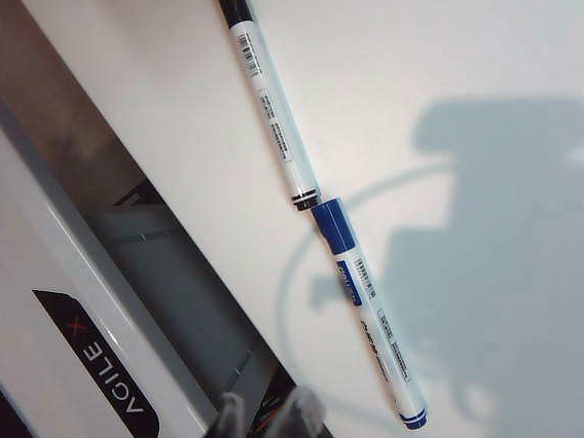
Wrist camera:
The actual distance between pixel 485,74 and pixel 312,352 is close to 0.193 meters.
Pixel 312,352 appears at a camera distance of 0.298 meters.
The estimated depth of pixel 222,293 from the camera is 0.321 meters.
In this photo, of pixel 485,74 and pixel 73,349, the one closer to the camera is pixel 485,74.
In this image, the depth of pixel 49,42 is roughly 0.316 meters.
Looking through the camera, pixel 98,81 is about 0.308 meters away.
